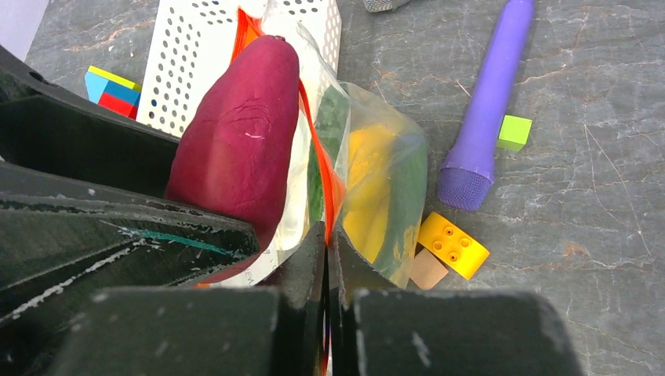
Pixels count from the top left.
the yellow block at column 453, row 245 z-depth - 0.300 metres
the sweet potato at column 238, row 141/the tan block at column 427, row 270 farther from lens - the tan block
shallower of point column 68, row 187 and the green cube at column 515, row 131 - point column 68, row 187
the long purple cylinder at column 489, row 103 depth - 0.317 metres
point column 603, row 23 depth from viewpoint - 0.333 metres
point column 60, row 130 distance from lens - 0.128 metres
